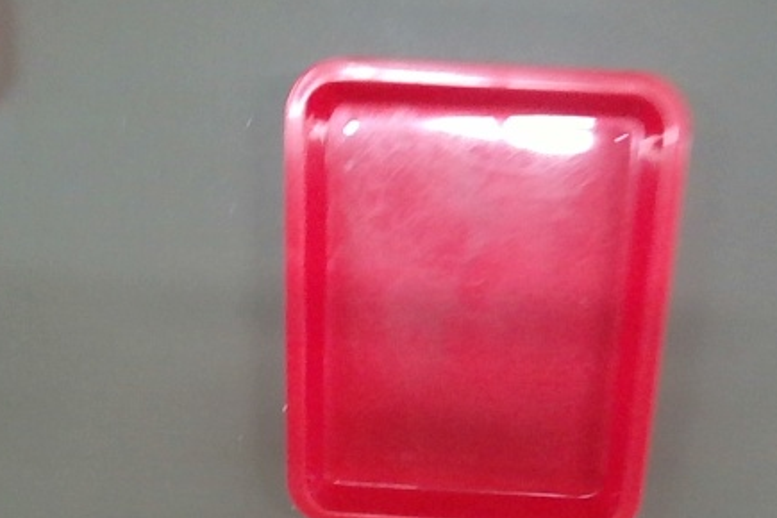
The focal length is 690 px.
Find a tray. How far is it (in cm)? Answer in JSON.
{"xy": [477, 308], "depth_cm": 51.0}
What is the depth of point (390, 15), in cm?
46.5
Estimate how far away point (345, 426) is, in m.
0.537
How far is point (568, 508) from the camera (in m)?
0.535
